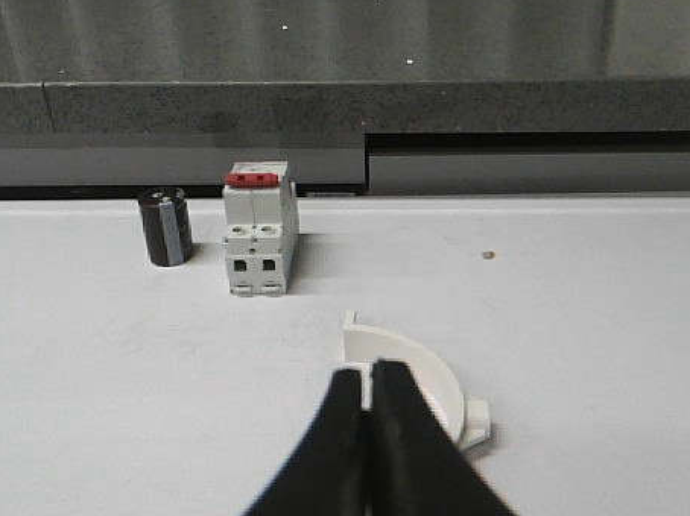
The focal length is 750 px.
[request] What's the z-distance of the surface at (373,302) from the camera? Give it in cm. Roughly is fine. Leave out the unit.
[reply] 46
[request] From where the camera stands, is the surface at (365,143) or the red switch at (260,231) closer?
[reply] red switch at (260,231)
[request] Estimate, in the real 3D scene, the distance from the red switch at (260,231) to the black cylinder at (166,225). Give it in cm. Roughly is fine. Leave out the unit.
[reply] 7
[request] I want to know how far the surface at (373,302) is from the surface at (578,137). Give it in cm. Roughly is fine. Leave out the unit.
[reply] 22
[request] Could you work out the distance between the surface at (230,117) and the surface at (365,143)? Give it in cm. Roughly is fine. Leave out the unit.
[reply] 10
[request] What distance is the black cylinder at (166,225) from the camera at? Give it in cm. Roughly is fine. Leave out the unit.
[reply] 49
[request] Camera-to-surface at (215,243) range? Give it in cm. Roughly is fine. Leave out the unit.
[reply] 53
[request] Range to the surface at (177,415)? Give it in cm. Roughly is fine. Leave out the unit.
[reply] 38
